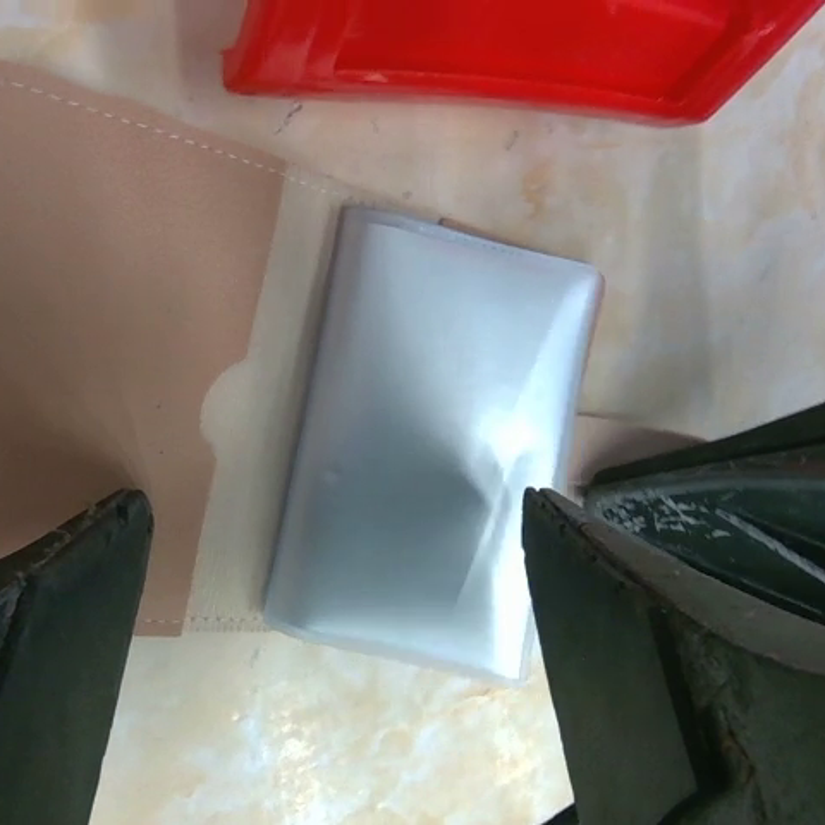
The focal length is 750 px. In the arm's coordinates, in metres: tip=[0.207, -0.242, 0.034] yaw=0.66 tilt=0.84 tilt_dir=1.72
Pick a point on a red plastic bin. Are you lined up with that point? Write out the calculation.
Red plastic bin: pixel (650, 61)
Spot straight below the gripper: (282, 482)
Error right in the picture: about 0.067 m
Error up in the picture: about 0.090 m
Picture right, in the arm's axes = (cos(yaw), sin(yaw)) = (cos(0.66), sin(0.66)) = (0.790, 0.613)
Picture up, in the arm's axes = (-sin(yaw), cos(yaw)) = (-0.613, 0.790)
Move = error right * picture right + error up * picture up = 0.067 * (0.790, 0.613) + 0.090 * (-0.613, 0.790) = (-0.002, 0.112) m
Target = tip + move = (0.207, -0.242) + (-0.002, 0.112) = (0.205, -0.130) m
Length of the move = sqrt((-0.002)^2 + 0.112^2) = 0.112 m
Lined up (within 0.02 m)? 0.112 >= 0.02, so no
